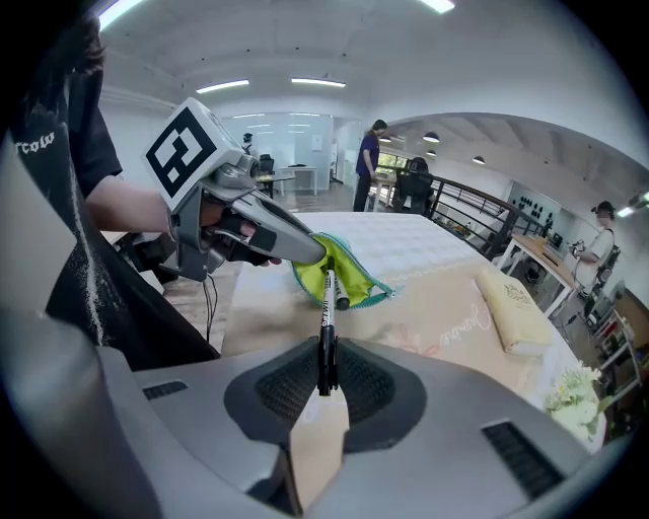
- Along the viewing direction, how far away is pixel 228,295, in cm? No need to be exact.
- Maybe 123 cm.
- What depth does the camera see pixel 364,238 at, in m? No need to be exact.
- Close to 0.46 m.
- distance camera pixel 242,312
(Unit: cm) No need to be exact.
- 22 cm.
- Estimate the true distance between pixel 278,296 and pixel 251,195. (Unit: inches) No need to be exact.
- My estimate is 7 in.
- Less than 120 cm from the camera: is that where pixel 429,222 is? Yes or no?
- Yes
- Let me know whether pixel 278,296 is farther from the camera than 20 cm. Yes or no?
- Yes
